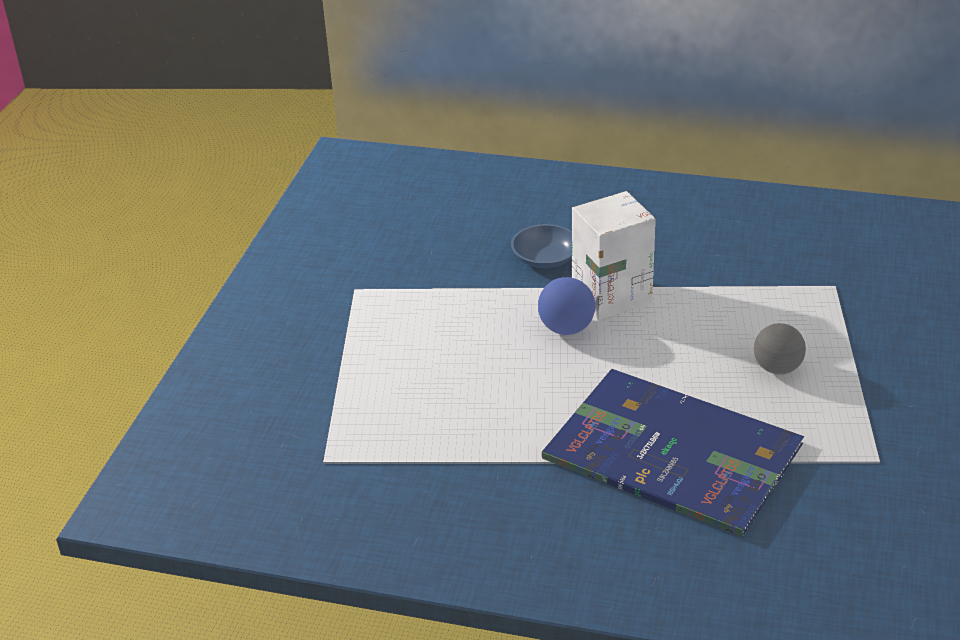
Which is closer to the camera if you compare the bowl near x=543, y=245 and the book near x=675, y=450? Answer in a sentence.
The book is nearer.

Camera-to-ball near x=566, y=306 range? Tell me briefly.
Estimated at 5.5 feet.

Give the depth of the point at x=535, y=376 relative to the camera. Tell me briefly.
Roughly 5.4 feet from the viewpoint.

Tell me how far into the scene the point at x=750, y=485 sits, measured from the camera. Answer in a sentence.
I'd estimate 4.9 feet.

At what distance from the camera does the point at x=605, y=250 appear? Tell me briefly.
5.5 feet, roughly.

The point at x=405, y=52 closer than the box near x=614, y=253?
No

